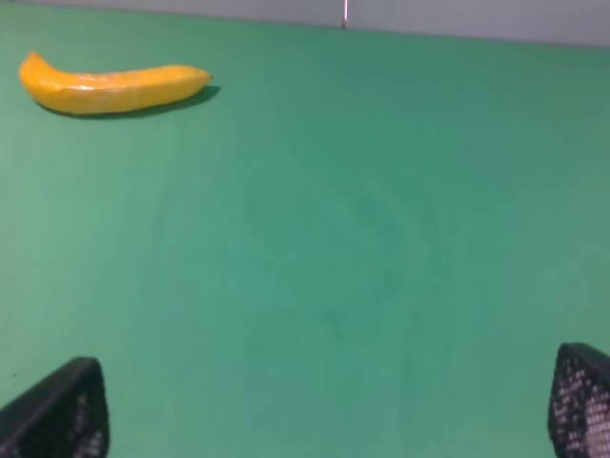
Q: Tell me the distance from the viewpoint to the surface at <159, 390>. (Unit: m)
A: I'd estimate 0.374 m.
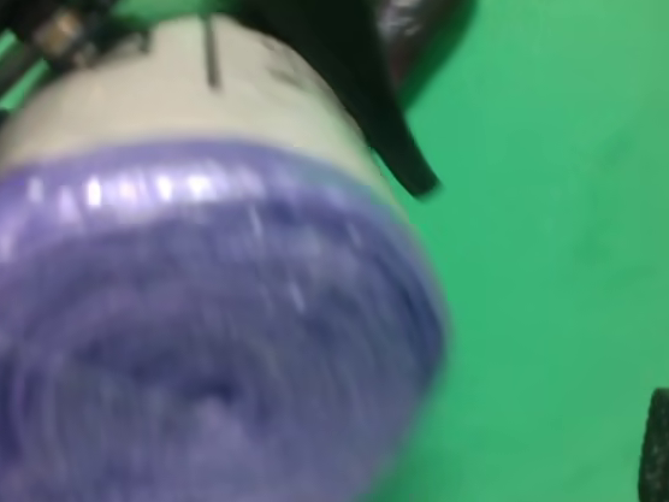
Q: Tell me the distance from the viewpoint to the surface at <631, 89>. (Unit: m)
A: I'd estimate 0.399 m.
